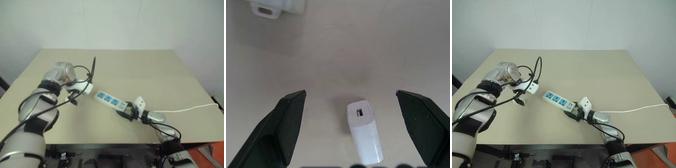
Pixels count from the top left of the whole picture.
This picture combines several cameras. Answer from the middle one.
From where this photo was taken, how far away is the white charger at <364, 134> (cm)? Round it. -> 12 centimeters
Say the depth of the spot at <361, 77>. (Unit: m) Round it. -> 0.14 meters
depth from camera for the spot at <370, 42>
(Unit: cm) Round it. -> 12 centimeters
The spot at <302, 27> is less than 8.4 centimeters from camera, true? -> no
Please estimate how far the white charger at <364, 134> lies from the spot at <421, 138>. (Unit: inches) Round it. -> 2 inches
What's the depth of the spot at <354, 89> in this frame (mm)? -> 142 millimeters
